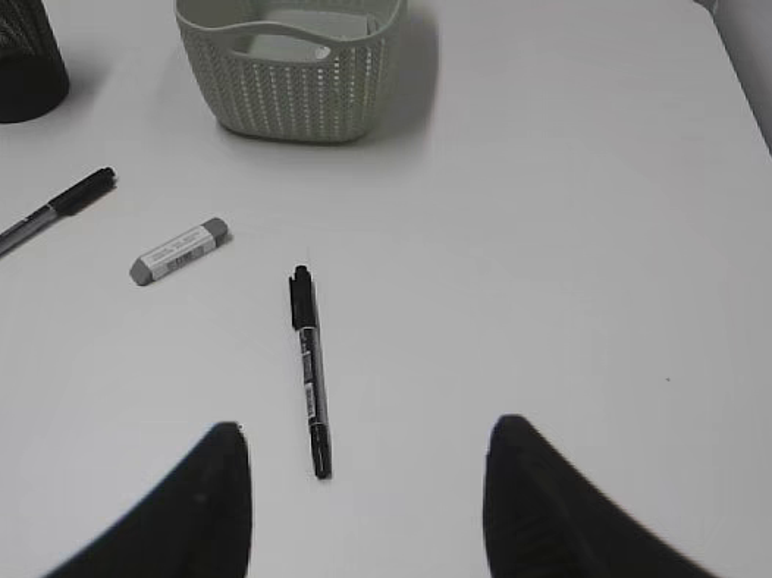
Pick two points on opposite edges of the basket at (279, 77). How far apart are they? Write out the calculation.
Actual span ≈ 13.6 cm
Edges: (194, 71), (395, 71)
Apparent span = 395 − 194 = 201 px
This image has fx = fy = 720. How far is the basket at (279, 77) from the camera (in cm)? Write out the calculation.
Depth = focal length × actual span ÷ apparent span = 720 × 13.6 ÷ 201 = 48.7 cm
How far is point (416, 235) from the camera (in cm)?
47.2
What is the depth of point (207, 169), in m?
0.51
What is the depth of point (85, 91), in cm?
55.5
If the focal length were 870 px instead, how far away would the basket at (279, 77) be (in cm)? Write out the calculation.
Depth = focal length × actual span ÷ apparent span = 870 × 13.6 ÷ 201 = 58.9 cm
